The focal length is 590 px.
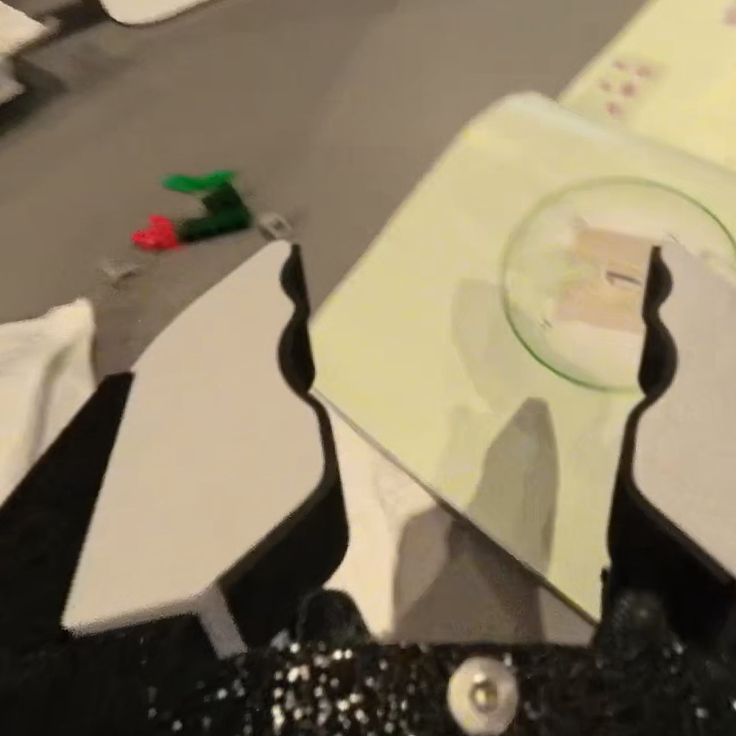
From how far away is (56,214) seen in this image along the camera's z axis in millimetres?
331

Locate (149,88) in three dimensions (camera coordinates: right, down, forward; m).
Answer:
(-0.129, -0.173, 0.371)

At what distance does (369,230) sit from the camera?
0.897ft

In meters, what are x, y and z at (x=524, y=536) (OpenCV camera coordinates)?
(0.052, 0.052, 0.192)

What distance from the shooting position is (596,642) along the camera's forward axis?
0.059 meters

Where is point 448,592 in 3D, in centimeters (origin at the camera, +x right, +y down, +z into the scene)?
(2.8, 6.8, 19.5)

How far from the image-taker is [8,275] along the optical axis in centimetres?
31.7

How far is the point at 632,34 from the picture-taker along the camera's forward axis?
29.1 cm

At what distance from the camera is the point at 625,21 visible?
0.298 meters

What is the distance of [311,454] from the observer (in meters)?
0.081

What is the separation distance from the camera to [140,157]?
1.114 ft

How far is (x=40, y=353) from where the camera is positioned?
25.3 cm
